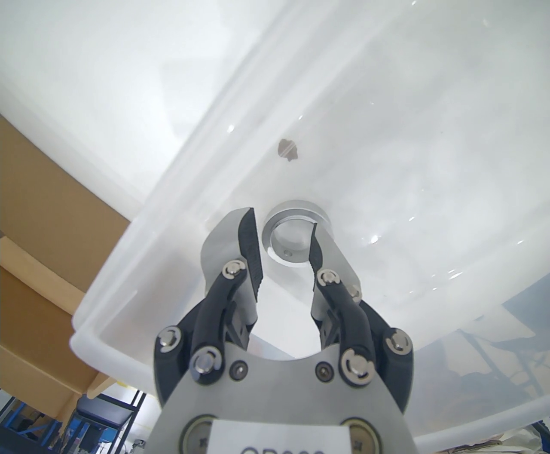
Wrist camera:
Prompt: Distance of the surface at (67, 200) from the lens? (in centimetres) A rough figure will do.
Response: It's roughly 13 centimetres from the lens.

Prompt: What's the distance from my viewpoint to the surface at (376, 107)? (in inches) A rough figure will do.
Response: Its depth is about 4 inches.

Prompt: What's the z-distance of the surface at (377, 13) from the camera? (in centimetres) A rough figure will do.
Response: Depth: 8 centimetres.

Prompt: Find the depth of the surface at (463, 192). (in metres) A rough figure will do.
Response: 0.12 metres, roughly.

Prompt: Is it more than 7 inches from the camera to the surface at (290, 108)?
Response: No.

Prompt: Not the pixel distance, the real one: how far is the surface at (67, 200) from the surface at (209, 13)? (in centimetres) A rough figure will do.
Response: Estimated: 14 centimetres.

